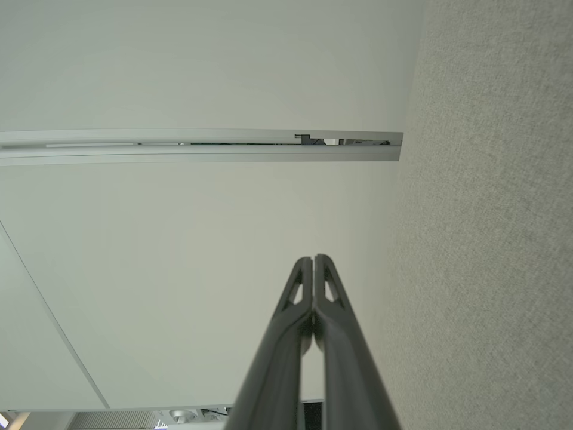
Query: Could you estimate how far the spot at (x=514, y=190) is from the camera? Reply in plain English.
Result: From where the picture was taken, the spot at (x=514, y=190) is about 165mm away.
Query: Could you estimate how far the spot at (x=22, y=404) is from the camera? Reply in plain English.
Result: From where the picture was taken, the spot at (x=22, y=404) is about 1031mm away.
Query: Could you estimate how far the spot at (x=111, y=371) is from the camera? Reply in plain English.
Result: From where the picture was taken, the spot at (x=111, y=371) is about 967mm away.
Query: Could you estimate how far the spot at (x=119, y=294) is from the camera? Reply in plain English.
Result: From where the picture was taken, the spot at (x=119, y=294) is about 854mm away.
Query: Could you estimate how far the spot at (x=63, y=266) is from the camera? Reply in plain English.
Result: From where the picture was taken, the spot at (x=63, y=266) is about 823mm away.
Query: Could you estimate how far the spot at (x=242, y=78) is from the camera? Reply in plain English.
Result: From where the picture was taken, the spot at (x=242, y=78) is about 643mm away.
